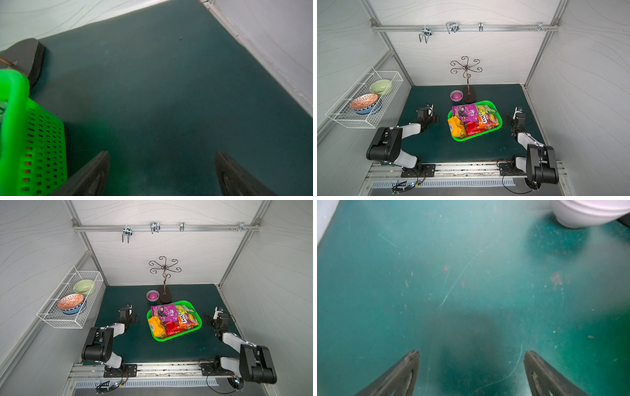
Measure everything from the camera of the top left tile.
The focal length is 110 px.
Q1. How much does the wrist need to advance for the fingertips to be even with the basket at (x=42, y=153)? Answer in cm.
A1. 3.1 centimeters

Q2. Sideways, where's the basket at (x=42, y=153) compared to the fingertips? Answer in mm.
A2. left 149 millimeters

